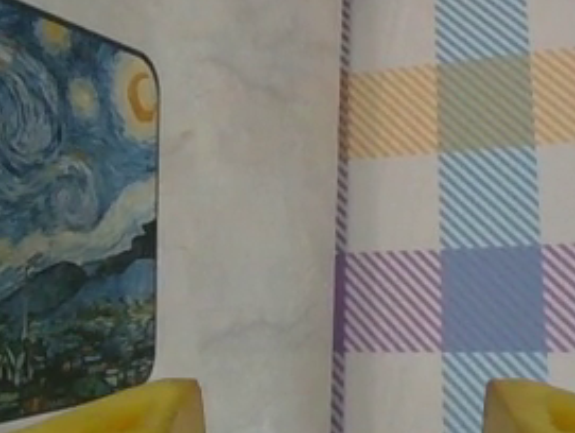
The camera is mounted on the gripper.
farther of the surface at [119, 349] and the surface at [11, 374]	the surface at [119, 349]
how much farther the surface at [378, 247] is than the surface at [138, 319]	0.447 metres
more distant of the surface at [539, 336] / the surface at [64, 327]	the surface at [539, 336]
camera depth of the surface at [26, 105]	0.264 metres
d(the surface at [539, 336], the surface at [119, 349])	0.472 metres
